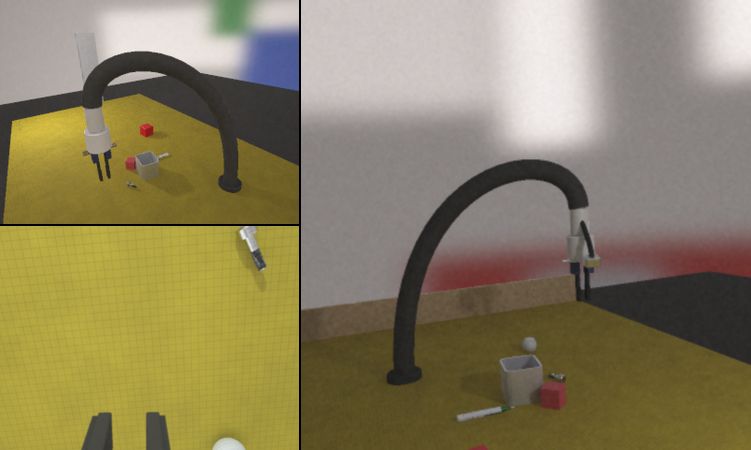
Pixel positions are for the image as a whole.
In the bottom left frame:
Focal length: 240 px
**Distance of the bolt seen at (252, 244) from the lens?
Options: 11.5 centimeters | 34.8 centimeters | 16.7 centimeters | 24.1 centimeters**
24.1 centimeters

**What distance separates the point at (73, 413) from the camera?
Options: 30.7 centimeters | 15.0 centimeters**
30.7 centimeters

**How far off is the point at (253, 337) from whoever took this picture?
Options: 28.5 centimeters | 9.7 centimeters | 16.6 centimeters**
28.5 centimeters

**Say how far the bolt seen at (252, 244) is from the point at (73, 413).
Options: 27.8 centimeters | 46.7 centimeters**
27.8 centimeters

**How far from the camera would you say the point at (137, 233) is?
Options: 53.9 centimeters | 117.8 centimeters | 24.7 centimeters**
24.7 centimeters

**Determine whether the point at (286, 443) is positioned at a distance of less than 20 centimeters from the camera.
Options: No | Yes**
No

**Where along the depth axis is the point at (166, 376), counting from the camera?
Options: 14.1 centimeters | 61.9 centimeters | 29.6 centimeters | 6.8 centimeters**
29.6 centimeters

